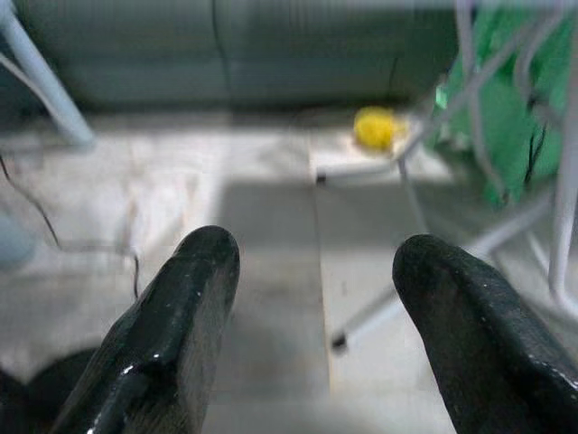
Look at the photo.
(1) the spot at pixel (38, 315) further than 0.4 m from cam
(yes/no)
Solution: Yes
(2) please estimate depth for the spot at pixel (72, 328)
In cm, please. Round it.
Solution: 81 cm
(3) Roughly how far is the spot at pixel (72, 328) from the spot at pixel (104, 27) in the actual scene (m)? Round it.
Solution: 0.79 m
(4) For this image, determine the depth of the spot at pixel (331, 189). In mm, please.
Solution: 1032 mm
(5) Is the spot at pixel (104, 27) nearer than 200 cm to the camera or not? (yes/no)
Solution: Yes
